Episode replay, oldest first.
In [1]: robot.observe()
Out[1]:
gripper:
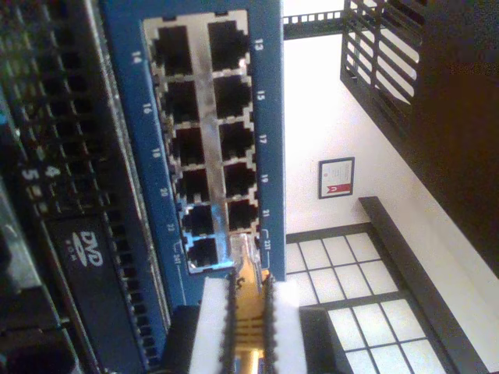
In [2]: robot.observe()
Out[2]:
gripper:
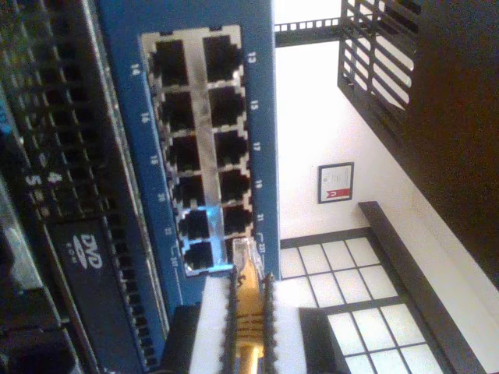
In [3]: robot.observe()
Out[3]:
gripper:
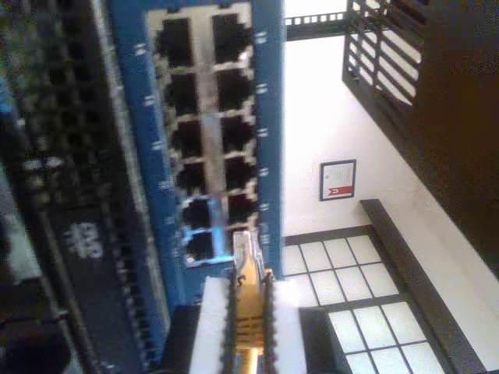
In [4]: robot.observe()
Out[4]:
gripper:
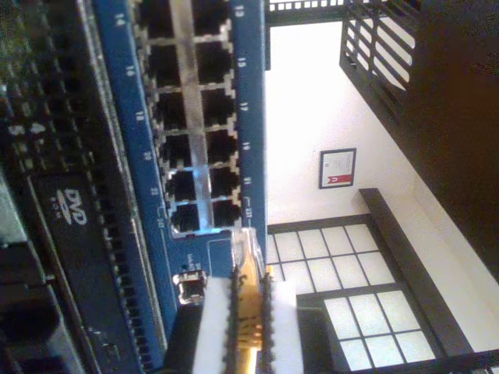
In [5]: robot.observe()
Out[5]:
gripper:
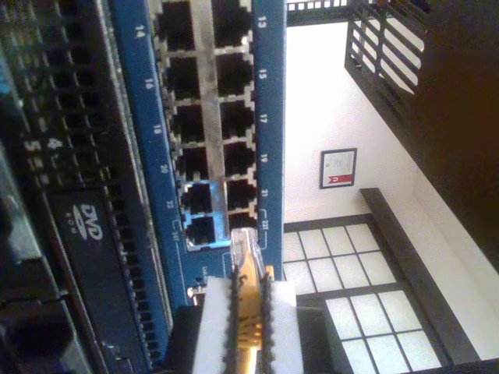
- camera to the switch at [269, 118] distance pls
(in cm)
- I'd estimate 14.4 centimetres.
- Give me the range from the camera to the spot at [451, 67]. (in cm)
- The spot at [451, 67] sits about 34.3 centimetres away.
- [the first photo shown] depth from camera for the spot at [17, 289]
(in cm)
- The spot at [17, 289] sits about 13.9 centimetres away.
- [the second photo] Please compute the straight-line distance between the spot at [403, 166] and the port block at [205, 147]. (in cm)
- roughly 32.8 centimetres
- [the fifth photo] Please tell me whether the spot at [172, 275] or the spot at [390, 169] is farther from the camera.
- The spot at [390, 169] is deeper.
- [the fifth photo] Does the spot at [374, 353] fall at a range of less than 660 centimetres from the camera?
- yes
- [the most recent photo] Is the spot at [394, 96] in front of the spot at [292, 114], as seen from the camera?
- yes
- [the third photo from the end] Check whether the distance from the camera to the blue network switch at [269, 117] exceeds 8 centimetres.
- yes
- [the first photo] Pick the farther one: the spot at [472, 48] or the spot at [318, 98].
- The spot at [318, 98], I'd say.
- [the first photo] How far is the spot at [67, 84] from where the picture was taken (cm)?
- Estimated at 11.2 centimetres.
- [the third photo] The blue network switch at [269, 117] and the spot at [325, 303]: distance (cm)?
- The distance is about 406.1 centimetres.
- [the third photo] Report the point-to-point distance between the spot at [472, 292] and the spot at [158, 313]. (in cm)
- Around 431.2 centimetres.
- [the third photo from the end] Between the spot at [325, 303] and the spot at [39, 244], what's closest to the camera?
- The spot at [39, 244], by the look of it.
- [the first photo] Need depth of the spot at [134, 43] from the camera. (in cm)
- About 11.9 centimetres.
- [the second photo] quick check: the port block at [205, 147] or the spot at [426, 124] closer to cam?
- Pretty sure it's the port block at [205, 147].
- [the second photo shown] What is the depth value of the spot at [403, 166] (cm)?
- Somewhere near 43.6 centimetres.
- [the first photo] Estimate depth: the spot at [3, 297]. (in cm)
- The depth is 14.4 centimetres.
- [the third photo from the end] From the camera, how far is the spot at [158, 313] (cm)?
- Somewhere near 16.7 centimetres.
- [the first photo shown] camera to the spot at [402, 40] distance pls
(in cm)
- Somewhere near 41.2 centimetres.
